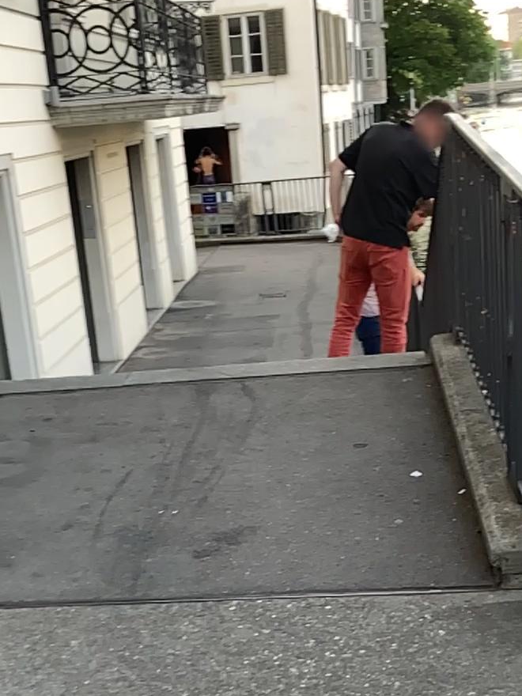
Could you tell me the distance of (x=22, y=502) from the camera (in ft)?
15.1

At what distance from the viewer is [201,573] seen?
3.90 meters

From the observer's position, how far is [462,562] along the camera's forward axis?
3.91 meters

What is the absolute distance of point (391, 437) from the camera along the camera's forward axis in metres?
4.98

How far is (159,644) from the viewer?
3.45 meters

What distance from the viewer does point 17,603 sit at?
3800 millimetres
